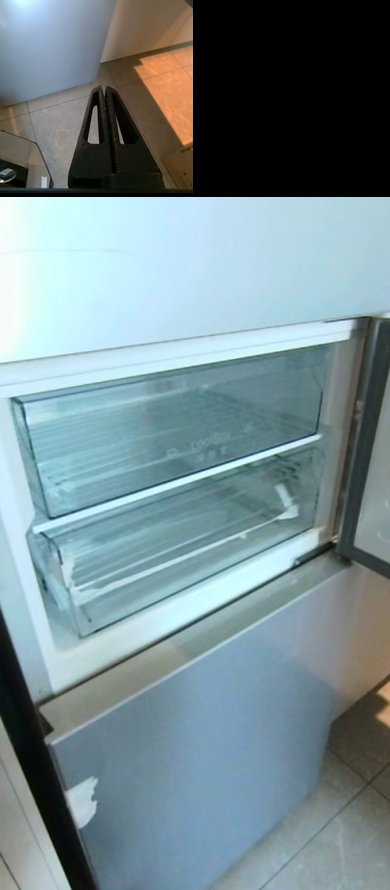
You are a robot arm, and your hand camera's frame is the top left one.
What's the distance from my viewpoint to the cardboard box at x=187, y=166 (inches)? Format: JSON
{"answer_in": 30.9}
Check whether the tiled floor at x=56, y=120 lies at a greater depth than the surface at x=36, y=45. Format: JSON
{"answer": true}
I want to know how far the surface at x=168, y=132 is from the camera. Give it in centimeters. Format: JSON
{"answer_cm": 109.8}
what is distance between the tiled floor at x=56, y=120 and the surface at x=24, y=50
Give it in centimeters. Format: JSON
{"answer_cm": 46.9}
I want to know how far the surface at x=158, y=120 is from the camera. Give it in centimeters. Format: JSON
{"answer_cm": 112.8}
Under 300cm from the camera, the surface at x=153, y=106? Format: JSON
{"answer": true}
